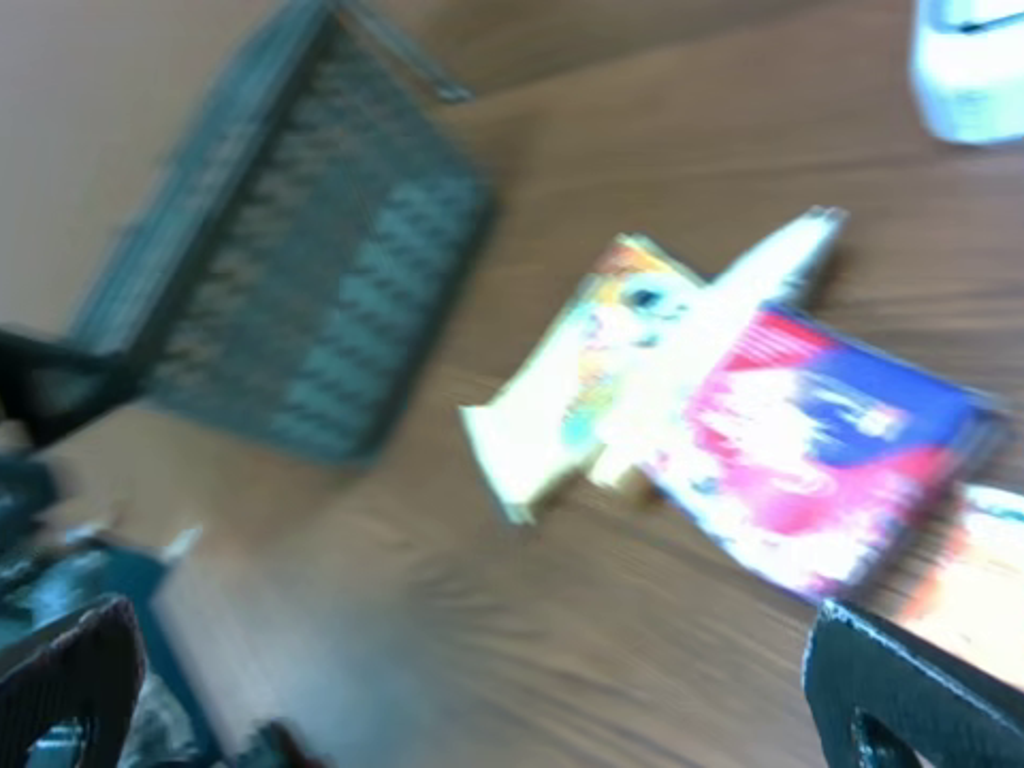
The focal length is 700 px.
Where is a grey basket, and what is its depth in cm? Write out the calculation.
Pixel: (269, 299)
Edge pixels: (202, 420), (403, 91)
Size in the image = sqrt((403 - 202)^2 + (420 - 91)^2) = 386 px
True size ≈ 34.4 cm
Distance = focal length * true size / size in the image = 700 * 34.4 / 386 = 62.4 cm
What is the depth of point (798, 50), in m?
0.549
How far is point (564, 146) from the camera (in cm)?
73.0
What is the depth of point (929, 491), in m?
0.310
